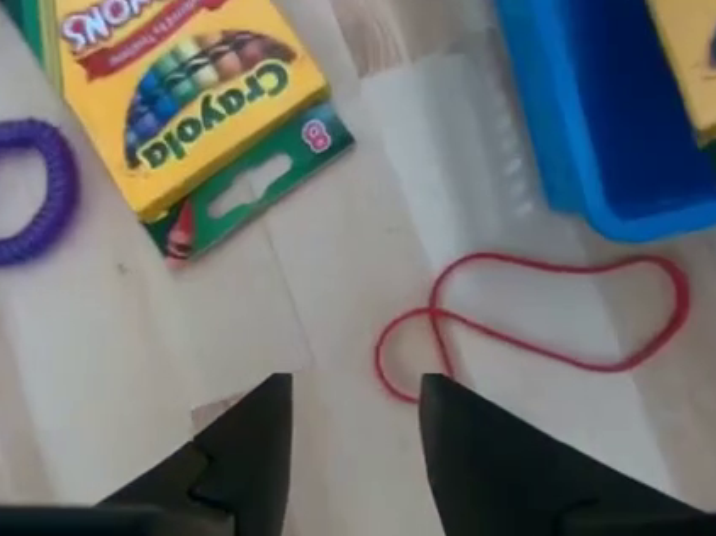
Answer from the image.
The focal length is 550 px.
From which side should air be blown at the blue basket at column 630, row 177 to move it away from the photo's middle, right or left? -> left
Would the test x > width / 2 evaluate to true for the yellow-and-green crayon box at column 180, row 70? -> no
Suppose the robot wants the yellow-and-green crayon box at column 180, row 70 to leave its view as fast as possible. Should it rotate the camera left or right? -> right
